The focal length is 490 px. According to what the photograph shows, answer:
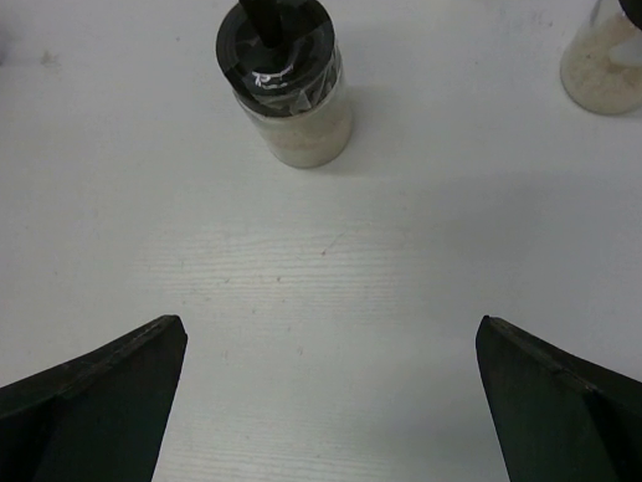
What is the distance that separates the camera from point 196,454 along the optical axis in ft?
1.063

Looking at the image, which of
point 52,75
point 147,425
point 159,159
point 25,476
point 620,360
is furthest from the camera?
point 52,75

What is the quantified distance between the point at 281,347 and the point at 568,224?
0.206 meters

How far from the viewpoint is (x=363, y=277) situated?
329 millimetres

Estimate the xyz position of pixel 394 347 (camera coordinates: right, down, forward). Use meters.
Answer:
(0.048, 0.070, 0.319)

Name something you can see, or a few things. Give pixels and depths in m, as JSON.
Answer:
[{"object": "black-capped shaker", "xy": [281, 67], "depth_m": 0.242}]

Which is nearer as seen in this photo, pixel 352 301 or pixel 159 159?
pixel 352 301

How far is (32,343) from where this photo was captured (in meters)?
0.353

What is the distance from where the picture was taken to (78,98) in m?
0.382

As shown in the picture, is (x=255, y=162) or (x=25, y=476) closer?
(x=25, y=476)

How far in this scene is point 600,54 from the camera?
0.928ft

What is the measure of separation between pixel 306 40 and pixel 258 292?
0.167 meters

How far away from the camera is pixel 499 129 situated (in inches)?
13.13

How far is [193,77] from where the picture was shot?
1.218 feet

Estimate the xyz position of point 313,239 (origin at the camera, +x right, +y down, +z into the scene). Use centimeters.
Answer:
(-0.5, -0.1, 33.8)

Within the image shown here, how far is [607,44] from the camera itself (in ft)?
0.895

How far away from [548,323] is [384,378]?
0.111 m

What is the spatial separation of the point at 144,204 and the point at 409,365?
220mm
